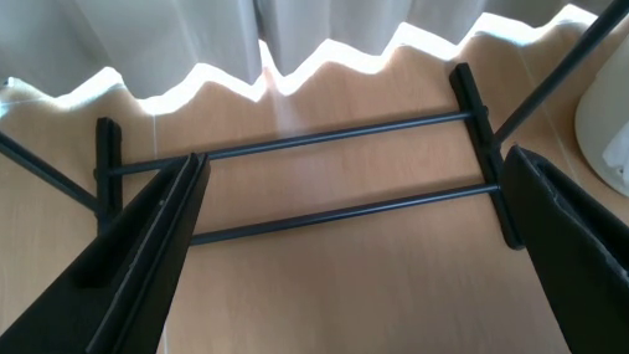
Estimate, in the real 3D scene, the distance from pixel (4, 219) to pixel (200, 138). In the real scene, pixel (4, 219) and pixel (200, 138) are separated by 392 millimetres, point to point.
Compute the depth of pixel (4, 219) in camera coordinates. Pixel (4, 219) is at a depth of 777 millimetres.
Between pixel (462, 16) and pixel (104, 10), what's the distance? Pixel (104, 10) lies at a distance from pixel (462, 16) of about 654 millimetres.
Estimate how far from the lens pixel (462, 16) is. The distance between the lens and pixel (462, 16) is 822 millimetres.
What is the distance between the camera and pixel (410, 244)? The photo places pixel (410, 244) at a depth of 748 millimetres.
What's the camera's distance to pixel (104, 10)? The depth of pixel (104, 10) is 635 millimetres.
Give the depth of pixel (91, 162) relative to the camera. The camera is separated from pixel (91, 162) by 819 millimetres.
